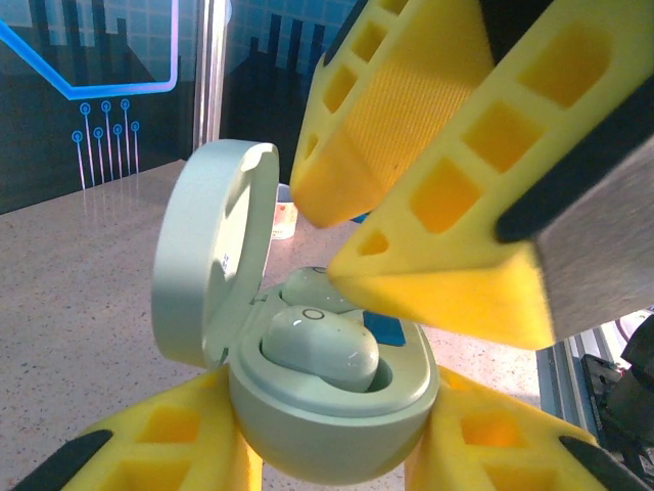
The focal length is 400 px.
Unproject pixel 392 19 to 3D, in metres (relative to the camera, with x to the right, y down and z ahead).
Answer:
(0.014, -0.048, 0.084)

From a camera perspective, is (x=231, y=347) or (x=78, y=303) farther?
(x=78, y=303)

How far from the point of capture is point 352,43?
0.092 meters

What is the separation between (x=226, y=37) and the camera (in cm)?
75.1

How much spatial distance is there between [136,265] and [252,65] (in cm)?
46.3

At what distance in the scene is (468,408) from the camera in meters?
0.068

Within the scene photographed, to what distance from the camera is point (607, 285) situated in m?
0.061

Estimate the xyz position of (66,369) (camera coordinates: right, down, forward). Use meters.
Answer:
(-0.229, 0.110, 0.346)

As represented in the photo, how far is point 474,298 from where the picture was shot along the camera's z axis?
5.9 centimetres

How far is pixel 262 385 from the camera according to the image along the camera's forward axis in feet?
0.207

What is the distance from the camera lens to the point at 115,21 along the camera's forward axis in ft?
1.923

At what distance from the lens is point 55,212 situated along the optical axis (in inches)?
21.96

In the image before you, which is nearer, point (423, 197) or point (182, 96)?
point (423, 197)

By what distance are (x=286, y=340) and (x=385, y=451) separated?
24 mm

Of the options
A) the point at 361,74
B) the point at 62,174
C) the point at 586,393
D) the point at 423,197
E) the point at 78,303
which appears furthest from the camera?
the point at 62,174

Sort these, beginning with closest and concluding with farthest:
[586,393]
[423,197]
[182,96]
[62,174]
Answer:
1. [423,197]
2. [586,393]
3. [62,174]
4. [182,96]

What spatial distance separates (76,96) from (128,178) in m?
0.161

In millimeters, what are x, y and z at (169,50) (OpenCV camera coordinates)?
(-278, -342, 694)

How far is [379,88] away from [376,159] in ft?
0.055

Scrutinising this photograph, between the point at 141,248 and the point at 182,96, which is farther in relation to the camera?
the point at 182,96

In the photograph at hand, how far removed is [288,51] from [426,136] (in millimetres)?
712

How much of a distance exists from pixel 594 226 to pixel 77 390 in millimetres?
393

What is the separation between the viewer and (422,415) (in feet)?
0.213
